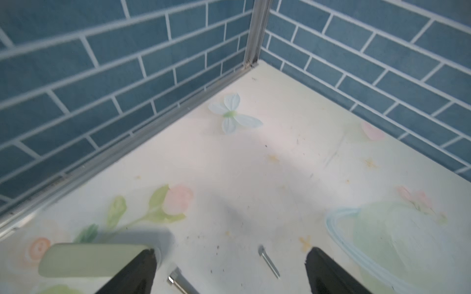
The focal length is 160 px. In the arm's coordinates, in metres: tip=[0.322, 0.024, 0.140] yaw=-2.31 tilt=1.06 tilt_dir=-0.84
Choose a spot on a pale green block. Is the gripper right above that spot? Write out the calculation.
Pale green block: pixel (94, 259)
Spot straight below the gripper: (212, 262)
Error right in the image ≈ -0.132 m
Error up in the image ≈ 0.002 m
Image right, in the arm's axes = (cos(yaw), sin(yaw)) = (cos(-2.31), sin(-2.31)) = (-0.674, -0.739)
Image up, in the arm's axes = (-sin(yaw), cos(yaw)) = (0.739, -0.674)
Move = error right × image right + error up × image up = -0.132 × (-0.674, -0.739) + 0.002 × (0.739, -0.674) = (0.090, 0.096) m
New position = tip + move = (0.322, 0.024) + (0.090, 0.096) = (0.412, 0.120) m
Distance to move = √(0.090² + 0.096²) = 0.132 m
Lined up (within 0.02 m)? 0.132 ≥ 0.02, so no
